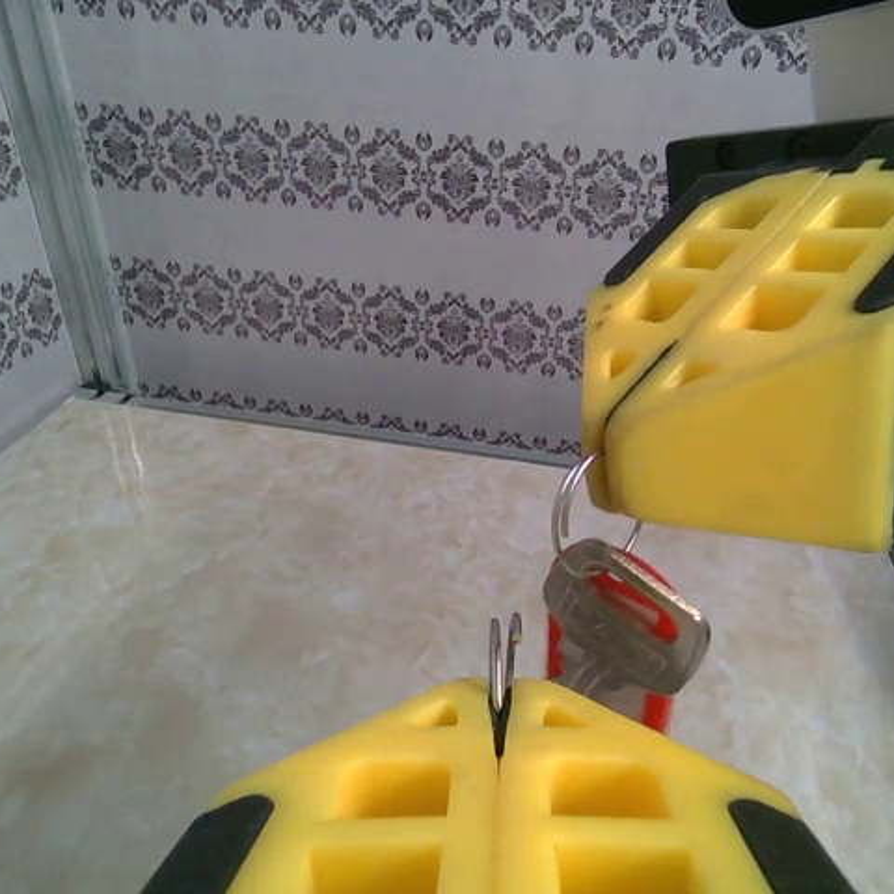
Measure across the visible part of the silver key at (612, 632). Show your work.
True span ≈ 2.4 cm
Edge pixels: (547, 581), (681, 687)
Apparent span = √((681 − 547)² + (687 − 581)²) = 171 px
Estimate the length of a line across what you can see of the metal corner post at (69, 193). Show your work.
True span ≈ 4.9 cm
Edge pixels: (34, 203), (91, 187)
Apparent span = √((91 − 34)² + (203 − 187)²) = 59 px
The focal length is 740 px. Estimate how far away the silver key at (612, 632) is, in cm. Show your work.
Depth = focal length × true span ÷ apparent span = 740 × 2.4 ÷ 171 = 10.4 cm
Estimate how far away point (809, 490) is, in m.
0.095
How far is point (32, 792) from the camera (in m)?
0.354
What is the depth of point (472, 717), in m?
0.081
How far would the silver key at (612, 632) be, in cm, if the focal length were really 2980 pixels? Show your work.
Depth = focal length × true span ÷ apparent span = 2980 × 2.4 ÷ 171 = 41.8 cm
